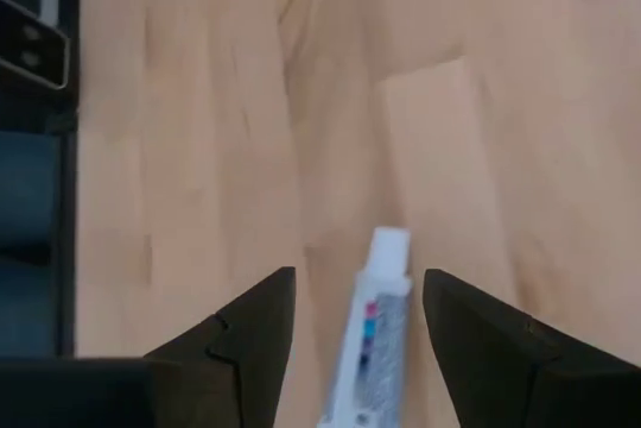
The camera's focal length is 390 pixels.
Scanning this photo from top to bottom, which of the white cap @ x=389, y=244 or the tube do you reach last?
the tube

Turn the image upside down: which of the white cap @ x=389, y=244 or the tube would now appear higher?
the tube

